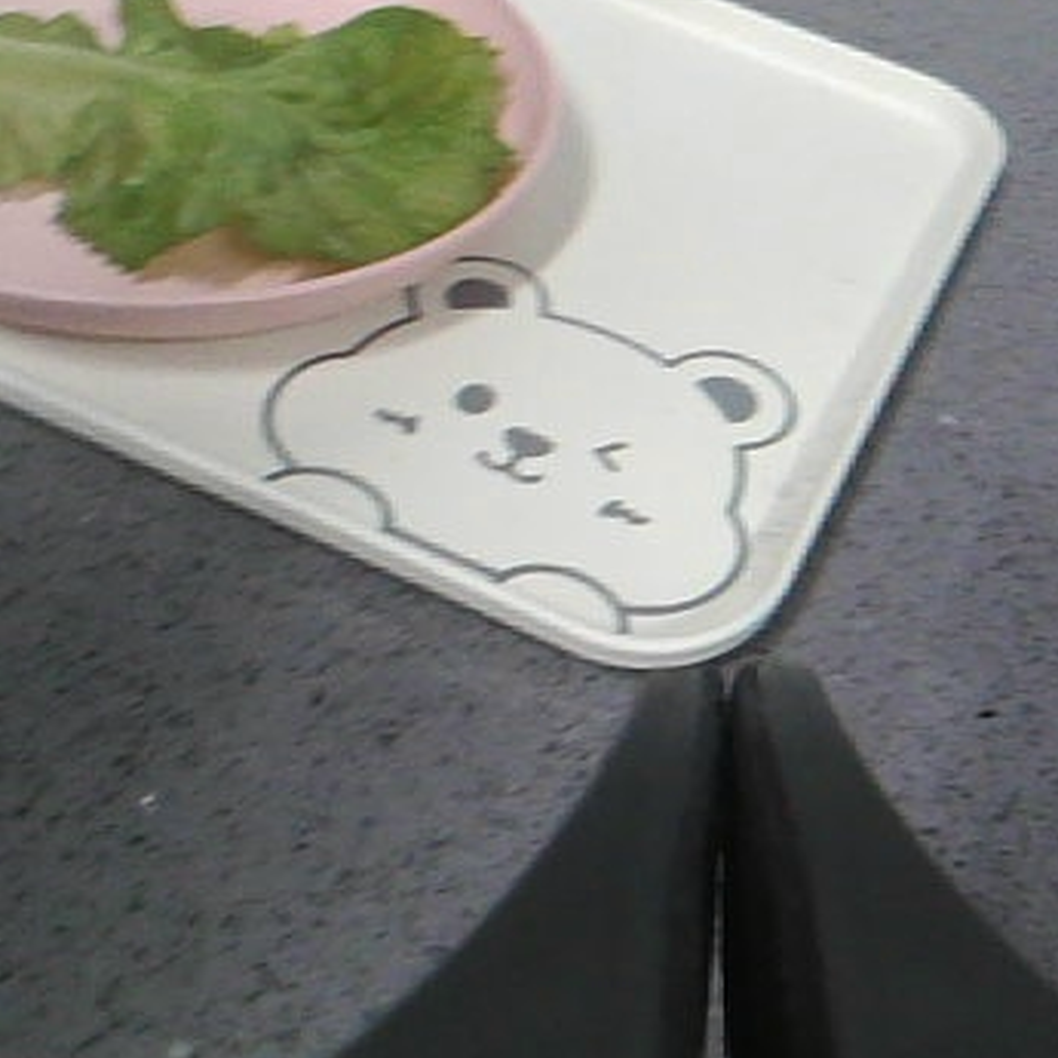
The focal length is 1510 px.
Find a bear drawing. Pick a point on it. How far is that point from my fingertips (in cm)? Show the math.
Where the fingertips would meet: at (732, 768), depth: about 12.0 cm
Bear drawing: at (504, 433), depth: about 35.4 cm
Ahead = object depth - fingertip depth = 35.4 - 12.0 = 23.4 cm
Right of the fingertips: about -5.3 cm
Down from the fingertips: about -2.0 cm
Straight-line distance = sqrt(ahead^2 + right^2 + down^2) = sqrt(23.4^2 + (-5.3)^2 + (-2.0)^2) = 24.1 cm
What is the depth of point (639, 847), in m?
0.086
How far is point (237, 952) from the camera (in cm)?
25.4
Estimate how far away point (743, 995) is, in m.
0.094
